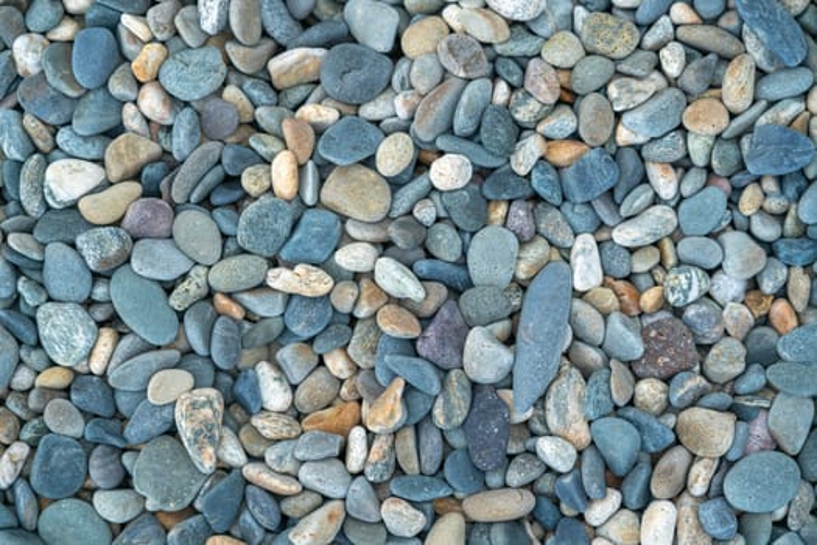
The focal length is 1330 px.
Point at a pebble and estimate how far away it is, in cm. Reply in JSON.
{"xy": [540, 334], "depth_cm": 65.6}
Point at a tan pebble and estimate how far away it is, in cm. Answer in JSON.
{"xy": [498, 505], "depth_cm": 64.7}
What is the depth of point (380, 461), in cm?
64.9
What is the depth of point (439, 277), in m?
0.670
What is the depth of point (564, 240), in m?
0.673
